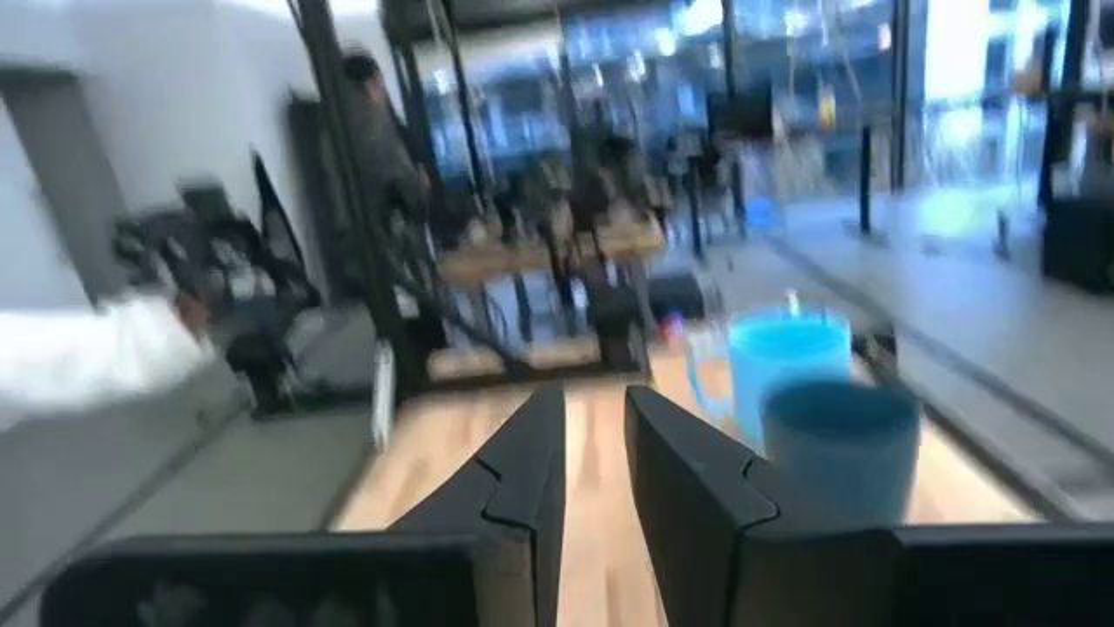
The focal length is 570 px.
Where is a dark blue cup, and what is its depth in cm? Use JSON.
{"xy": [841, 425], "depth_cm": 32.7}
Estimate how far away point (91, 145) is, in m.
3.80
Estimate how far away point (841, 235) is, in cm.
472.4
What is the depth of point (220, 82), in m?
3.75
